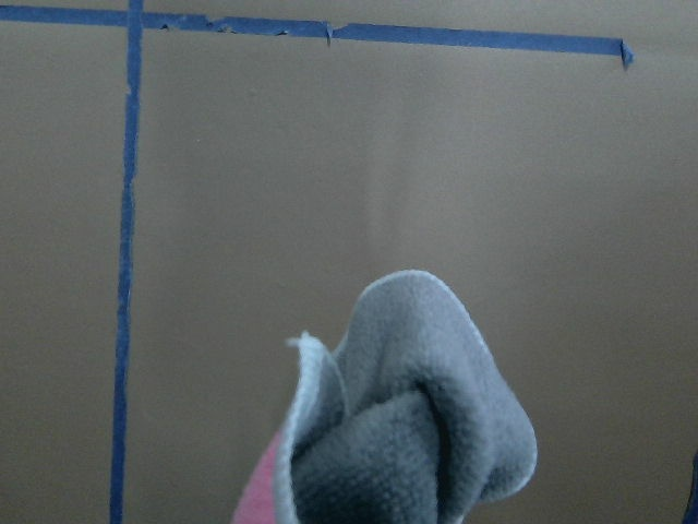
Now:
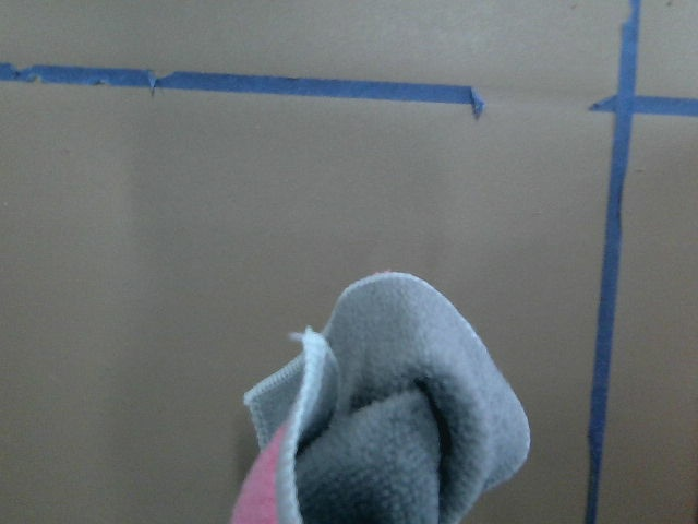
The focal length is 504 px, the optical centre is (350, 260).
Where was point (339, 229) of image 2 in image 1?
[490, 170]
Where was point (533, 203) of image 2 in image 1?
[674, 150]
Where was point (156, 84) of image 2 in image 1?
[333, 35]
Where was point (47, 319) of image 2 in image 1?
[230, 241]
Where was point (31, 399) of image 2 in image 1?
[214, 309]
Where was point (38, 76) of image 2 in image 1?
[229, 27]
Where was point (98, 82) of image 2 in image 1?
[282, 32]
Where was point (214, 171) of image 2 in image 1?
[380, 115]
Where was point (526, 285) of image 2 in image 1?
[661, 226]
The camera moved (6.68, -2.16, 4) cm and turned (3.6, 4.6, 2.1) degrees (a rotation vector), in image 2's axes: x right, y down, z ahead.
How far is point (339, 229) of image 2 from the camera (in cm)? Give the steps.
In image 1: (490, 170)
Lens distortion: small
With the camera's turn undone = (490, 170) rotated by (-3.6, -4.6, -2.1) degrees = (443, 200)
Parallax in x = 443 - 339 = 104 px
Pixels from centre = 443 - 350 = 93 px
Depth = (focal length * move right - pixels from centre * move ahead) / parallax = (504 * 6.68 - 93 * 4) / 104 = (3366.72 - 372) / 104 = 2994.72 / 104 = 28.8 cm
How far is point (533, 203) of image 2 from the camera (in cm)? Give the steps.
In image 1: (674, 150)
Lens distortion: small
With the camera's turn undone = (674, 150) rotated by (-3.6, -4.6, -2.1) degrees = (613, 177)
Parallax in x = 613 - 533 = 80 px
Pixels from centre = 613 - 350 = 263 px
Depth = (focal length * move right - pixels from centre * move ahead) / parallax = (504 * 6.68 - 263 * 4) / 80 = (3366.72 - 1052) / 80 = 2314.72 / 80 = 28.9 cm
